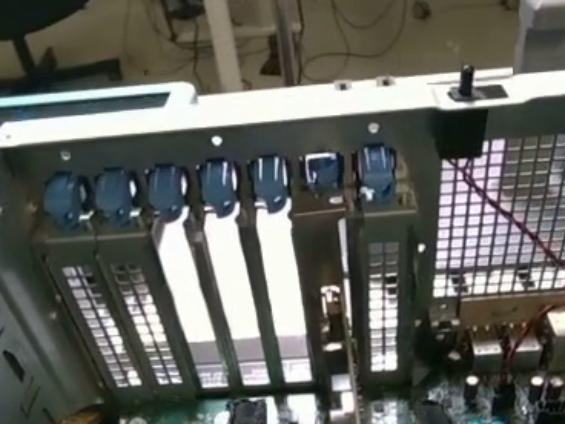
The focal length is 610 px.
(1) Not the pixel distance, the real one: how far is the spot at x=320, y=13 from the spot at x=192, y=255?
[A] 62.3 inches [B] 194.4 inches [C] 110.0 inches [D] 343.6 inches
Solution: C
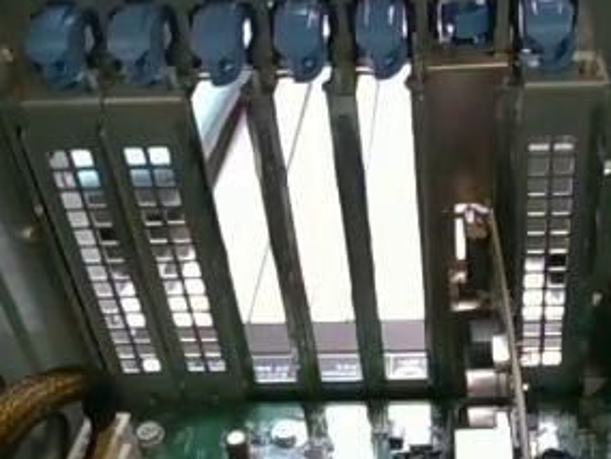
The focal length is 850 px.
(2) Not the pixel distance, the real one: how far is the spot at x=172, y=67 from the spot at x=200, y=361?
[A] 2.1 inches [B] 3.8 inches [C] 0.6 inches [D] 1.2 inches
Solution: B
